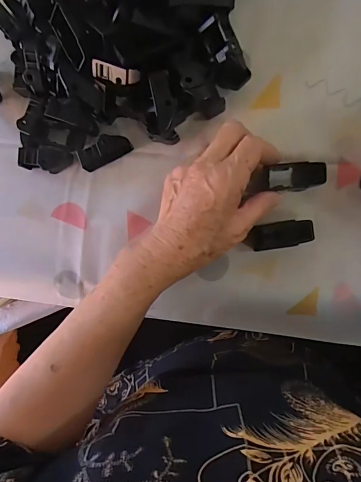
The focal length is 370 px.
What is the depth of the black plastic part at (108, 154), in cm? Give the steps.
Endpoints: (81, 164), (128, 138)
Actual span ~ 5.0 cm
Span in the image = sqrt((128 - 81)**2 + (164 - 138)**2) = 54 px
Depth = focal length * actual span / span in the image = 370 * 5.0 / 54 = 34.3 cm
